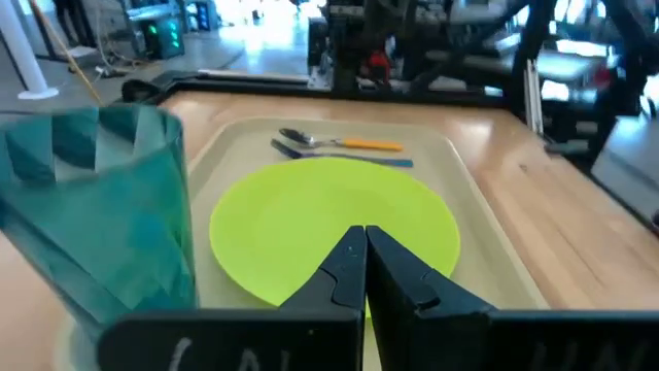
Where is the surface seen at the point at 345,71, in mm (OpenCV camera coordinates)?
(28, -253, 719)

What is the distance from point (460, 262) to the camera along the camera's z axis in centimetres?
32.9

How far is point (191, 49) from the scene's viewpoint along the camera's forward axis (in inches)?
174.79

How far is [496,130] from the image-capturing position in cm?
63.3

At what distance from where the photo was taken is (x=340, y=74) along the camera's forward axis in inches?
28.49

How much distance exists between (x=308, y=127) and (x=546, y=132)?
0.562 m

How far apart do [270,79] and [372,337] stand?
2.192ft

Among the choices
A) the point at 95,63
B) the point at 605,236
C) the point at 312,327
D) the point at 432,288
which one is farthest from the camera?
the point at 95,63

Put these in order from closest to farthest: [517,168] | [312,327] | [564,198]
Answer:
[312,327] → [564,198] → [517,168]

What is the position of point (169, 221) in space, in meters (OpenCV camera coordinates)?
(-0.085, 0.017, 0.174)

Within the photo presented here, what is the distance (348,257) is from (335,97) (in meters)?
0.683

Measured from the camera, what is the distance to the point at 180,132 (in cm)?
17.1

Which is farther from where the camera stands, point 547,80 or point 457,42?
point 457,42

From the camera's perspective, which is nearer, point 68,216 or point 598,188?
point 68,216

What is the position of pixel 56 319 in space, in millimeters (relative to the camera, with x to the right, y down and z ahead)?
(-213, 101, 255)

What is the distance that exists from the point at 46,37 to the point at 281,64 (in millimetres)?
2579

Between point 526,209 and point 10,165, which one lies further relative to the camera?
point 526,209

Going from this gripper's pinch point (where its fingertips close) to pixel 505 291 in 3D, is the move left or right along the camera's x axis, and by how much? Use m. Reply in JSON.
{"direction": "right", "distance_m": 0.146}

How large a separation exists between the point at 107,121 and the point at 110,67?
4.422 meters

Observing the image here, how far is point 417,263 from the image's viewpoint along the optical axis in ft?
0.257

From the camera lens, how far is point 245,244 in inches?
12.48

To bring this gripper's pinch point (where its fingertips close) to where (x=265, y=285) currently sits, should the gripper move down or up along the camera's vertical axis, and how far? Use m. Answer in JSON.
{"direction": "down", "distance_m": 0.061}

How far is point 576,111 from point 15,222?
2.980ft

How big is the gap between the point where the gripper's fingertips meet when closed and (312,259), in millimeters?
211

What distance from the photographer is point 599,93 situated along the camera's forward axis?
0.735 m

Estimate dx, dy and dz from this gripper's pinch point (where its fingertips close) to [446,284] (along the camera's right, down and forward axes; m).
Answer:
(0.013, 0.000, -0.042)

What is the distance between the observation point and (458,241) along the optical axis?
337 mm
